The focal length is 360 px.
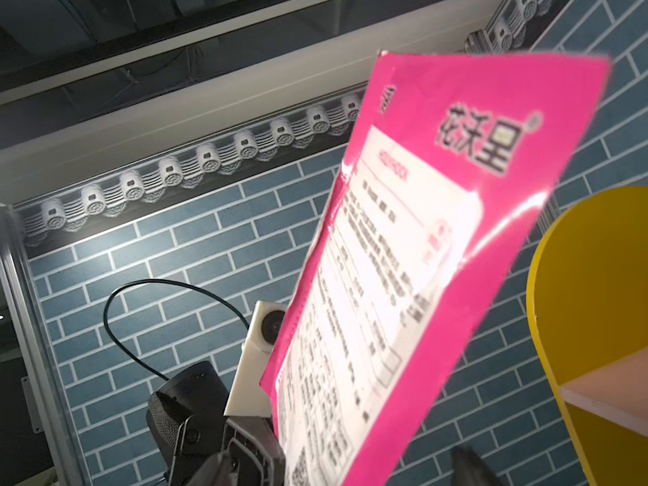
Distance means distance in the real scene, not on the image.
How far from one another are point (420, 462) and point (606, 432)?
0.450 metres

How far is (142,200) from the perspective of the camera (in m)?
0.714

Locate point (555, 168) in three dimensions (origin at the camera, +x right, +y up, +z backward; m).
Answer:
(0.037, 0.011, -0.057)

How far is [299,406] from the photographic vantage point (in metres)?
0.161

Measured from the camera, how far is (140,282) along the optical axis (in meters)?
0.652

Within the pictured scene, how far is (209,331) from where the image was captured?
0.689m

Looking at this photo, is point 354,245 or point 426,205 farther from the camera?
point 354,245

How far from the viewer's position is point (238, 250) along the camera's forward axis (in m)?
0.712

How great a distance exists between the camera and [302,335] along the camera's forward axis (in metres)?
0.179

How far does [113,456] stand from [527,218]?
2.679 feet

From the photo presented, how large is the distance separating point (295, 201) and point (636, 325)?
55.9cm

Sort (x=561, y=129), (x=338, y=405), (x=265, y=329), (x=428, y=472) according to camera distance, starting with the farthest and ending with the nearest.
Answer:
1. (x=428, y=472)
2. (x=265, y=329)
3. (x=338, y=405)
4. (x=561, y=129)

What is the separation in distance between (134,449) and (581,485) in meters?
0.861

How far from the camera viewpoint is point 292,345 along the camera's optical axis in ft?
0.628

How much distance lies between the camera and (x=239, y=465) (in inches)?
7.97

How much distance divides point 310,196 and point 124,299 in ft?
1.328

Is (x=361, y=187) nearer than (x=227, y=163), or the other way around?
(x=361, y=187)

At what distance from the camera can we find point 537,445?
676 millimetres

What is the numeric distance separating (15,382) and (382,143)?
3.074 feet

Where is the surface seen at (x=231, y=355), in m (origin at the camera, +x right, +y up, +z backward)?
(-0.177, -0.204, -0.685)

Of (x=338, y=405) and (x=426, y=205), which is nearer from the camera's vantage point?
(x=426, y=205)

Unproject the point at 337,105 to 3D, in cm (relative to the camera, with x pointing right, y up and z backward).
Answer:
(2.8, 25.6, -73.6)

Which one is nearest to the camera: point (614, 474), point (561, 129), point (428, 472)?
point (561, 129)
